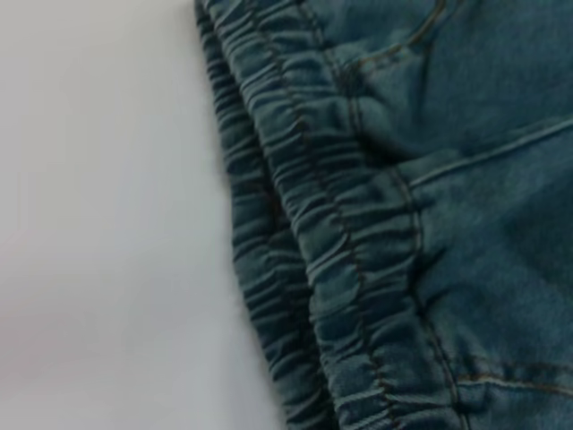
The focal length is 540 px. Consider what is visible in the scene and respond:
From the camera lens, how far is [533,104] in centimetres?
21.3

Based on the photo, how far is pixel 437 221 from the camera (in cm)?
19.7

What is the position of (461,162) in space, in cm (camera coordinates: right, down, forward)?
(6.8, -2.1, 20.5)

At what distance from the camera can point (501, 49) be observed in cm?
22.1

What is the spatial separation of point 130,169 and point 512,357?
0.158 meters

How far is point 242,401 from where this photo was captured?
0.192 meters

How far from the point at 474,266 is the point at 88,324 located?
14.2cm

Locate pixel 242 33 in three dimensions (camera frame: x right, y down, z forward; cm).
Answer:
(-1.5, -7.4, 22.1)

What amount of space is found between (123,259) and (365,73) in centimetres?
11.9

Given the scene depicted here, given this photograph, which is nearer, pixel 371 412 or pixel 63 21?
pixel 371 412

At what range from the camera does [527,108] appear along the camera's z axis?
0.213 meters

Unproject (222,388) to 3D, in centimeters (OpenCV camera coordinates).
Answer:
(-2.0, 6.0, 19.3)

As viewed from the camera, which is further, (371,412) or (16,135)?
(16,135)

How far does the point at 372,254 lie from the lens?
0.193m

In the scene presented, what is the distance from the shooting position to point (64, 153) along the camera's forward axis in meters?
0.222

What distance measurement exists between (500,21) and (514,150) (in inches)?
2.30

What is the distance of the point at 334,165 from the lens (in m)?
0.204

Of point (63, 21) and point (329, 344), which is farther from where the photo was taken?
point (63, 21)

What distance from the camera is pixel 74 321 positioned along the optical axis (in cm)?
20.3

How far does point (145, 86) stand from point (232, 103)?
0.038 meters
